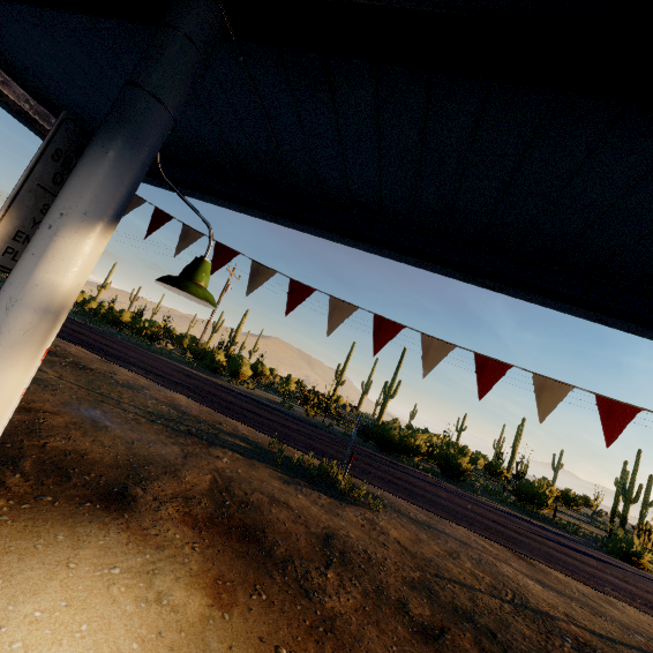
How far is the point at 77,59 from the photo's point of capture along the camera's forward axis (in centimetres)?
324

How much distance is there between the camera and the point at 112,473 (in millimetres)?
5399

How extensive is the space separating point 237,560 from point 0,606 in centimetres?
238

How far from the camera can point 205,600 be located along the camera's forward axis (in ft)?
12.2

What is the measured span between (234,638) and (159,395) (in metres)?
9.22

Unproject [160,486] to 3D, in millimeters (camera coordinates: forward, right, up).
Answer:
(5581, -2498, -2390)

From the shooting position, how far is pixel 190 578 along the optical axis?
3.89 meters

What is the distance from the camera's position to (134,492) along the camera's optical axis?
5055mm

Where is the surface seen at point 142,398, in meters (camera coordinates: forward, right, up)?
(10.17, -5.12, -1.98)

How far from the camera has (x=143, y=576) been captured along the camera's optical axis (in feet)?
12.0

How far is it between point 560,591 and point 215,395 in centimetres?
1278

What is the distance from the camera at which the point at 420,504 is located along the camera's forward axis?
36.1 ft

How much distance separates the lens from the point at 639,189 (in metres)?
2.31

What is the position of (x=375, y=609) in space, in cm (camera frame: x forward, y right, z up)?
(488, 61, -359)

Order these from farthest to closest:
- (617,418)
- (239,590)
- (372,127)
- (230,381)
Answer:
(230,381) → (239,590) → (617,418) → (372,127)

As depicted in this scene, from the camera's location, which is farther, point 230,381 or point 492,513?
point 230,381

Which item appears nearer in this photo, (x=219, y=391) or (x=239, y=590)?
(x=239, y=590)

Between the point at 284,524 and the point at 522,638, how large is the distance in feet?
12.4

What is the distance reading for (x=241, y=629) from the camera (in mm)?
3572

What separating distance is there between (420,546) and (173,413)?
675 cm

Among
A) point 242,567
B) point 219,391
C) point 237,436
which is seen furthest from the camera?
point 219,391

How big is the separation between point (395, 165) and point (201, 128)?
6.61 feet

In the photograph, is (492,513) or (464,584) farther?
(492,513)
